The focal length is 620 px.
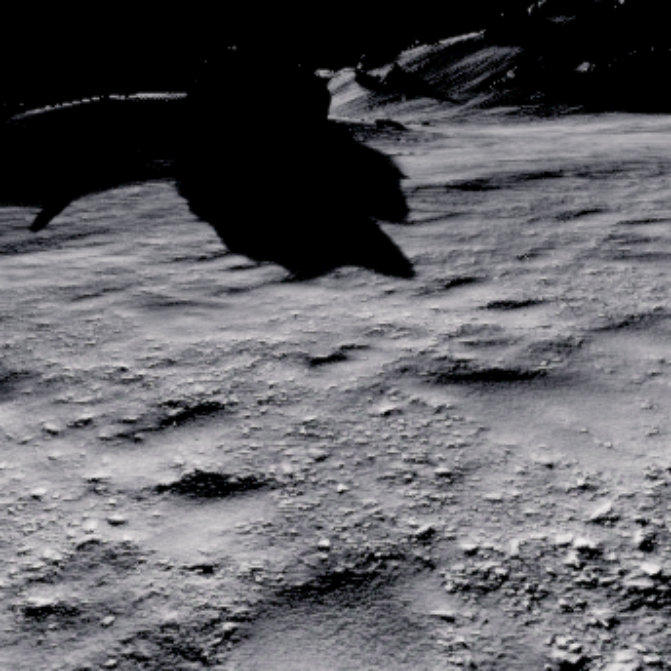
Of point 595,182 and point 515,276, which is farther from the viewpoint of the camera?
point 595,182

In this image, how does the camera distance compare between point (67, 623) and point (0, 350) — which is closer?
point (67, 623)

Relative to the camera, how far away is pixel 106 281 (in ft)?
28.7

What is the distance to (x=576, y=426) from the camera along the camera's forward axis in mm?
4333

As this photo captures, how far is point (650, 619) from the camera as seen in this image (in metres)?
2.80

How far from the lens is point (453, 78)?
69805mm

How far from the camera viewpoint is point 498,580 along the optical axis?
3045 mm

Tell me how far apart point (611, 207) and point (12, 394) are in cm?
956

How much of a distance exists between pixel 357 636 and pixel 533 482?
1.54m

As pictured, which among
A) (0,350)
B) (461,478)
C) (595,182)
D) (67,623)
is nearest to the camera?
(67,623)

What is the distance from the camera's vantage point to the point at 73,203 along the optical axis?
1537cm

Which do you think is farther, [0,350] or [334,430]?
[0,350]

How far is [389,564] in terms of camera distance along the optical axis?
3.15 meters

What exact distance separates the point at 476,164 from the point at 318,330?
456 inches

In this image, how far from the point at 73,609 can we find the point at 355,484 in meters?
1.71

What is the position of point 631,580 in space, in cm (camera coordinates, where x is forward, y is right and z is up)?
(301, 133, -112)

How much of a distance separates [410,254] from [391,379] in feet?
14.4

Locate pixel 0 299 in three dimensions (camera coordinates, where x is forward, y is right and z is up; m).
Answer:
(8.04, -4.56, 0.49)

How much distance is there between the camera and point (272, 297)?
303 inches

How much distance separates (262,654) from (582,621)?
1378mm

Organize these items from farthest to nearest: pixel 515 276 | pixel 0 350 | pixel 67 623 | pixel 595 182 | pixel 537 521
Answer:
pixel 595 182 → pixel 515 276 → pixel 0 350 → pixel 537 521 → pixel 67 623

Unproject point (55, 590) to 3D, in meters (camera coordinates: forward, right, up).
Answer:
(2.93, -1.38, -1.25)

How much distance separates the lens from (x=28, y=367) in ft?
18.9
